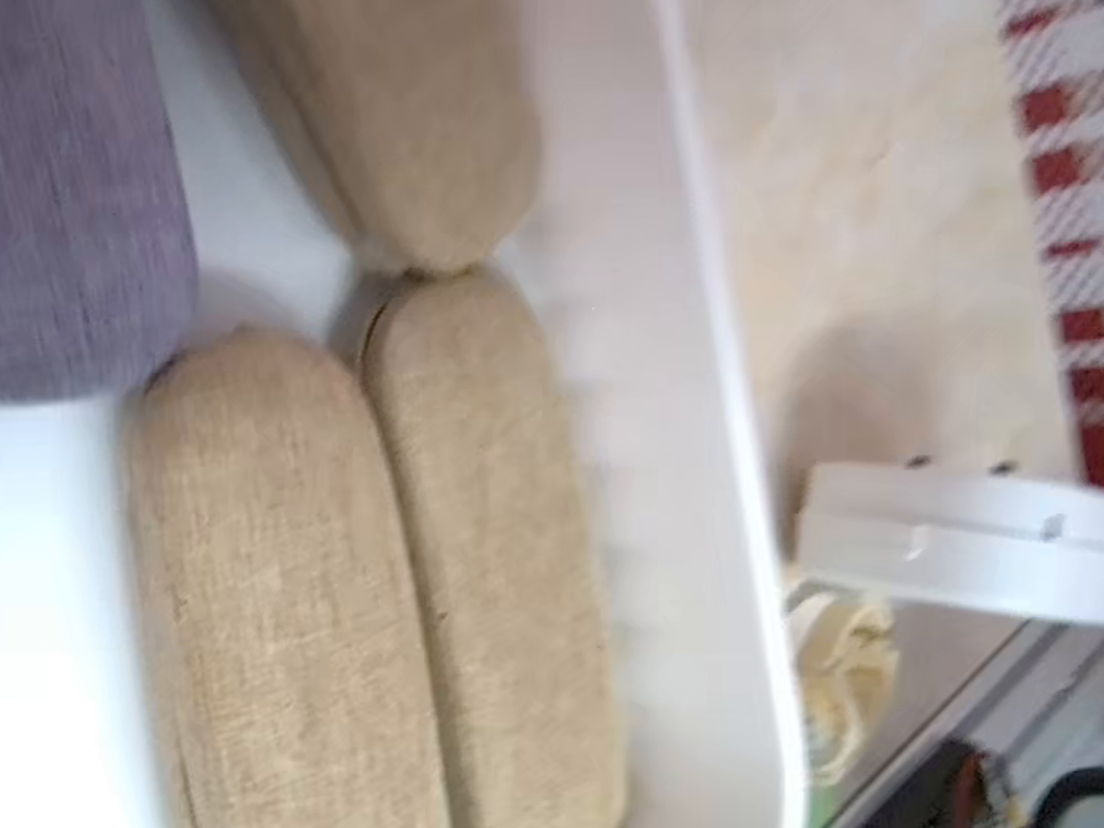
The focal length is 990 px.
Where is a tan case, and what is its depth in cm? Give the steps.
Pixel: (282, 632)
Endpoints: (168, 726), (428, 679)
Size in pixels = √((428 - 168)² + (726 - 679)²) = 264 px
True size ≈ 6.0 cm
Depth = focal length · true size / size in pixels = 990 · 6.0 / 264 = 22.5 cm
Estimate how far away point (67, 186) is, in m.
0.187
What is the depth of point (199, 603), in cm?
20.6
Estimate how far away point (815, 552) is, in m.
0.349
